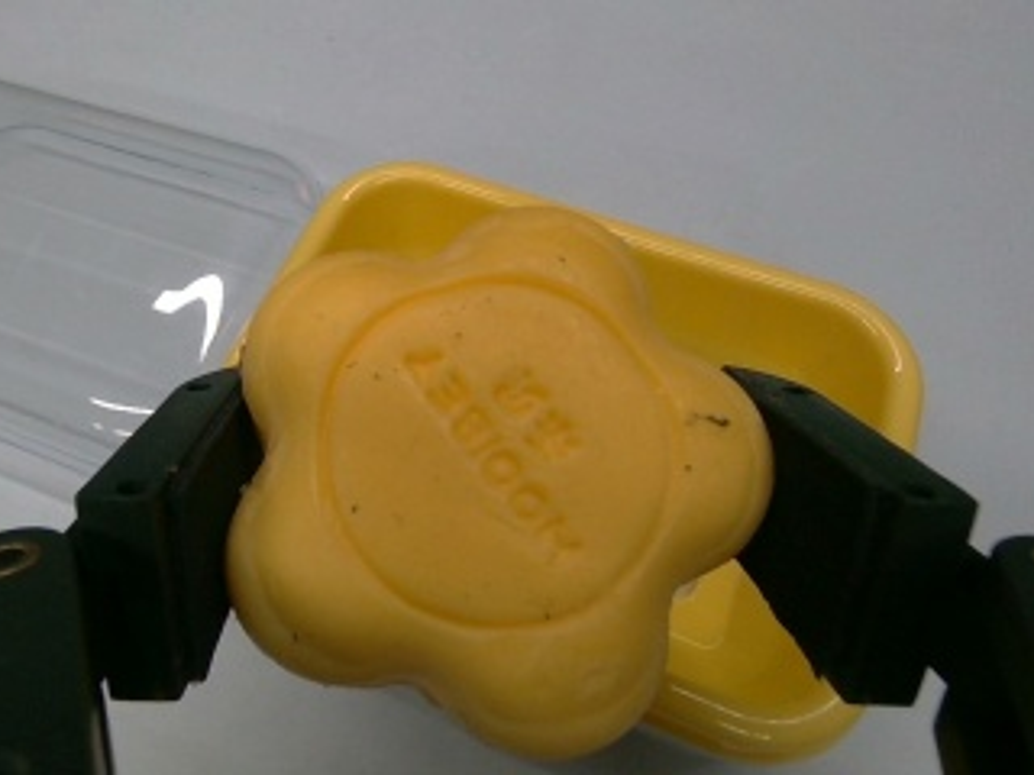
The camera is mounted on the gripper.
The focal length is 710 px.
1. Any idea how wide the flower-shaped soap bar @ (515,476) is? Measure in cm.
5.6 centimeters
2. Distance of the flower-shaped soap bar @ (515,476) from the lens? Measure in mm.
67 millimeters
